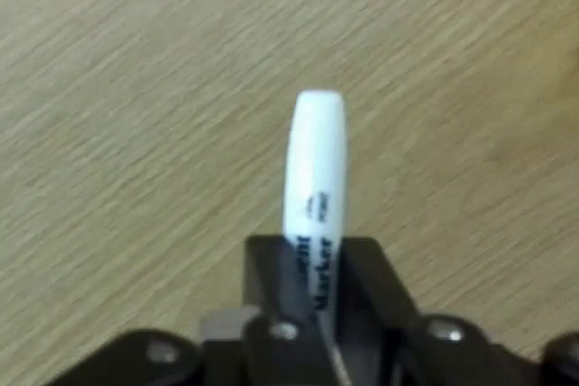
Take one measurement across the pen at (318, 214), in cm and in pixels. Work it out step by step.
Physical span ≈ 1.1 cm
Edges: (283, 213), (344, 216)
Span in pixels = √((344 - 283)² + (216 - 213)²) = 61 px
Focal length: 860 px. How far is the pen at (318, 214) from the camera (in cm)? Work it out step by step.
Distance = focal length × physical span / span in pixels = 860 × 1.1 / 61 = 15.5 cm
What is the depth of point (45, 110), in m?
0.32
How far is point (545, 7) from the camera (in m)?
0.33
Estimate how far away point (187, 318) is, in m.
0.34
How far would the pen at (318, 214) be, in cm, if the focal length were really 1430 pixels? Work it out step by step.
Distance = focal length × physical span / span in pixels = 1430 × 1.1 / 61 = 25.8 cm
